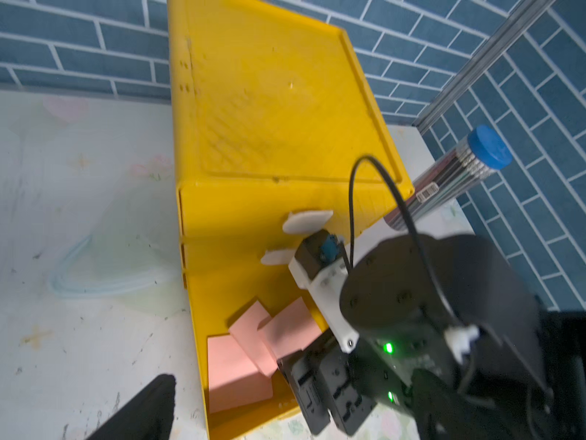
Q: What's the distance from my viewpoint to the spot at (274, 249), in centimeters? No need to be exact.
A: 25 centimeters, roughly.
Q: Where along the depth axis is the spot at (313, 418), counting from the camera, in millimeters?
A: It's about 175 millimeters away.
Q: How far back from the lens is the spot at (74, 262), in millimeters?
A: About 291 millimeters from the camera.
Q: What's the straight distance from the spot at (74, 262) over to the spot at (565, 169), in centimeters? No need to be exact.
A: That's roughly 87 centimeters.
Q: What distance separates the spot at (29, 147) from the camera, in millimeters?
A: Looks like 332 millimeters.
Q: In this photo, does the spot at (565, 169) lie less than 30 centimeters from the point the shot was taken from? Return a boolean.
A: False
